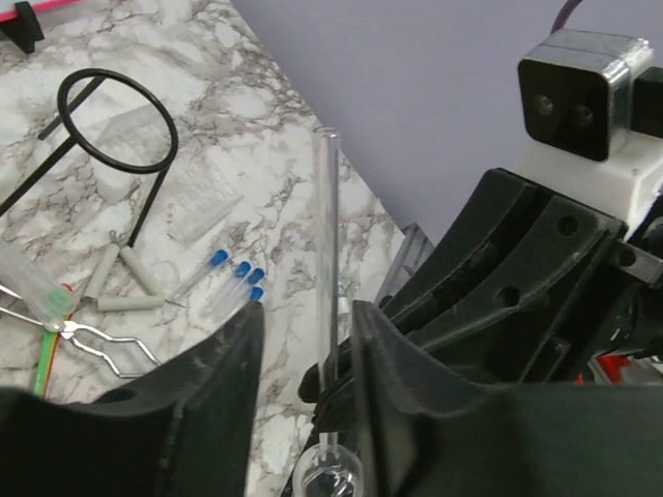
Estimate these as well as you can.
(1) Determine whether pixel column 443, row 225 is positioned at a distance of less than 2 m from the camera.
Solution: Yes
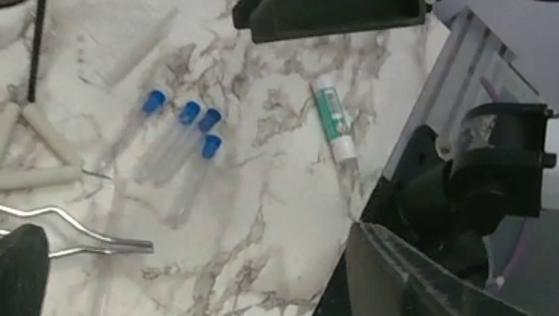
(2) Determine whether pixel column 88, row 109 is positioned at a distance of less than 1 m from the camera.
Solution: Yes
